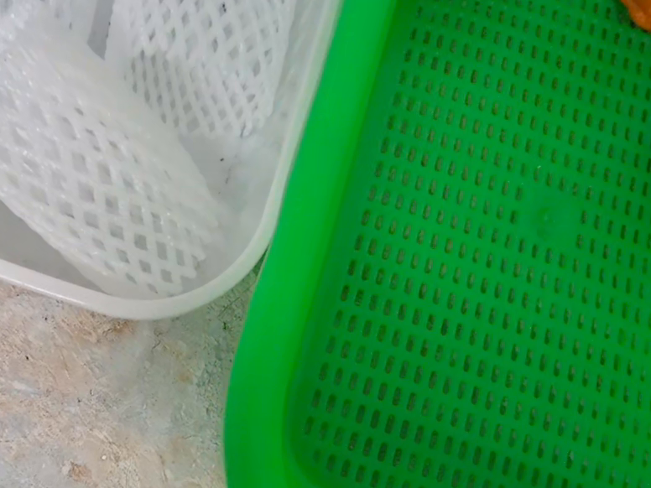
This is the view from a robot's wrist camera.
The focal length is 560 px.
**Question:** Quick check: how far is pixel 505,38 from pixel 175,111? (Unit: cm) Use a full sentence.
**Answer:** The vector from pixel 505,38 to pixel 175,111 has a length of 17 centimetres.

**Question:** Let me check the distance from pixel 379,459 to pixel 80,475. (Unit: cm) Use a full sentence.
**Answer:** The distance of pixel 379,459 from pixel 80,475 is about 13 centimetres.

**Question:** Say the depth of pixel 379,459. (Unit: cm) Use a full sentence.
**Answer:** Pixel 379,459 is at a depth of 25 centimetres.

